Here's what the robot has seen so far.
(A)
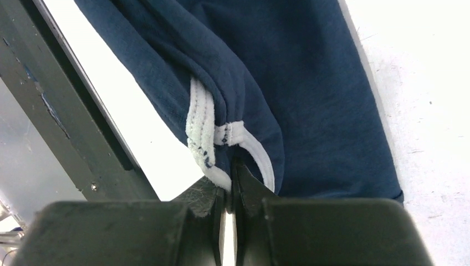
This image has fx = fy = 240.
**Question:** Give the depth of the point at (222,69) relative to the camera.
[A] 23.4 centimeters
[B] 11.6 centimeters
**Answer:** [B]

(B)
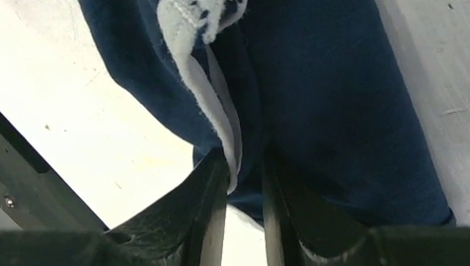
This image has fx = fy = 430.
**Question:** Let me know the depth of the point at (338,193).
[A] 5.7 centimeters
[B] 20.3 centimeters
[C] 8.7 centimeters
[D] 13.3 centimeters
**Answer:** [D]

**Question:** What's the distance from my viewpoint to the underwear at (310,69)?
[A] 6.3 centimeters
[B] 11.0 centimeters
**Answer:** [B]

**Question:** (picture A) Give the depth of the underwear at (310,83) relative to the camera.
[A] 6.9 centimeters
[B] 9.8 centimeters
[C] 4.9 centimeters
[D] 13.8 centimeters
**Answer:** [D]

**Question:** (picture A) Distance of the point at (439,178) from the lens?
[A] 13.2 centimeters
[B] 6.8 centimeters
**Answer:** [A]

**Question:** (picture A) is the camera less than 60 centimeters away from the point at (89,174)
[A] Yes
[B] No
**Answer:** [A]

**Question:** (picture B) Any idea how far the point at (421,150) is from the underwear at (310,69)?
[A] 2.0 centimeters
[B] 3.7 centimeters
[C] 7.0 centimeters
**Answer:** [B]

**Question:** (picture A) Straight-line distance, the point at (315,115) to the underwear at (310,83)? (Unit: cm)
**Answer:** 2.0 centimeters.

